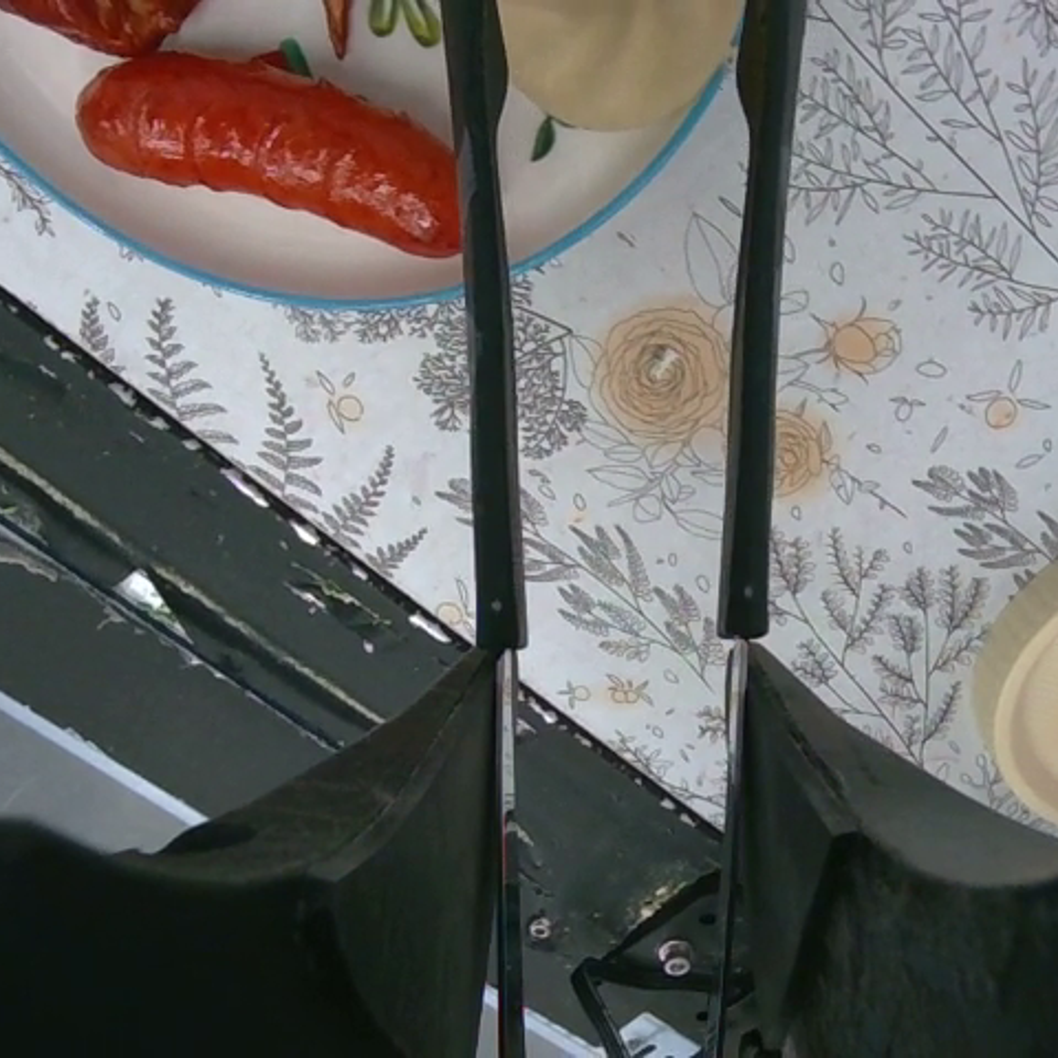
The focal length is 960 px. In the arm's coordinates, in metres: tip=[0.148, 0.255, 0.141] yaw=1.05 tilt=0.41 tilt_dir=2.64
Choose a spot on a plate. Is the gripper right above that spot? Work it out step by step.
Plate: pixel (9, 71)
Where the gripper would land: (629, 390)
Error right in the picture: about -0.141 m
Error up in the picture: about 0.084 m
Picture right, in the arm's axes = (cos(yaw), sin(yaw)) = (cos(1.05), sin(1.05)) = (0.498, 0.867)
Picture up, in the arm's axes = (-sin(yaw), cos(yaw)) = (-0.867, 0.498)
Move = error right * picture right + error up * picture up = -0.141 * (0.498, 0.867) + 0.084 * (-0.867, 0.498) = (-0.143, -0.080) m
New position = tip + move = (0.148, 0.255) + (-0.143, -0.080) = (0.005, 0.175) m
Distance to move = sqrt((-0.143)^2 + (-0.080)^2) = 0.164 m
Lined up (within 0.02 m)? 0.164 >= 0.02, so no
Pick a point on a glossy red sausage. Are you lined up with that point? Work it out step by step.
Glossy red sausage: pixel (217, 122)
Where the gripper would land: (629, 390)
Error right in the picture: about -0.088 m
Error up in the picture: about 0.074 m
Picture right, in the arm's axes = (cos(yaw), sin(yaw)) = (cos(1.05), sin(1.05)) = (0.498, 0.867)
Picture up, in the arm's axes = (-sin(yaw), cos(yaw)) = (-0.867, 0.498)
Move = error right * picture right + error up * picture up = -0.088 * (0.498, 0.867) + 0.074 * (-0.867, 0.498) = (-0.108, -0.039) m
New position = tip + move = (0.148, 0.255) + (-0.108, -0.039) = (0.040, 0.216) m
Distance to move = sqrt((-0.108)^2 + (-0.039)^2) = 0.115 m
Lined up (within 0.02 m)? 0.115 >= 0.02, so no
